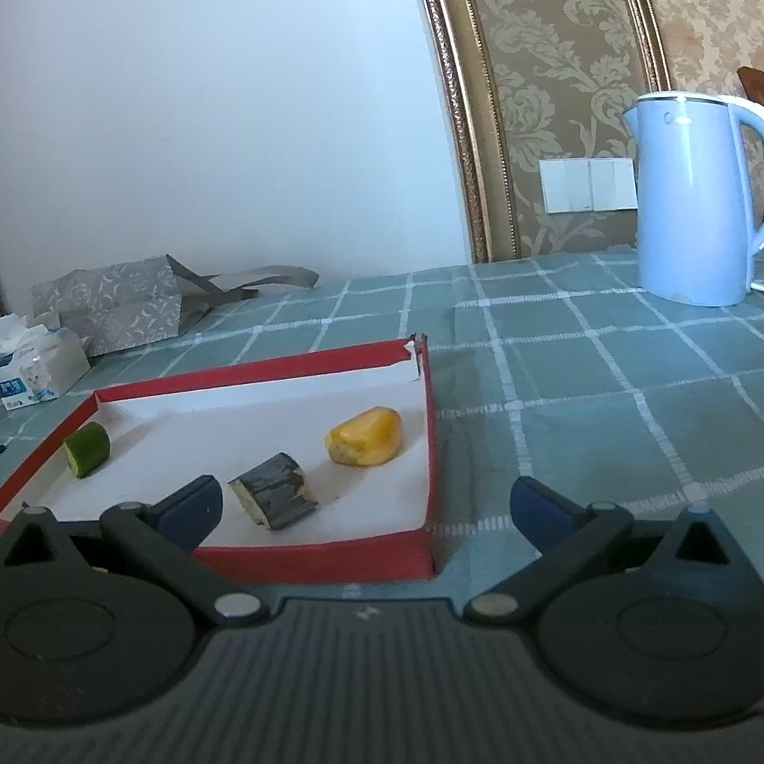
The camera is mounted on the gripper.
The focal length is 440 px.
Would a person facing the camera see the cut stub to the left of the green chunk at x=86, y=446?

yes

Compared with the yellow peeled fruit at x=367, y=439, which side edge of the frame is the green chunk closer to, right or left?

left

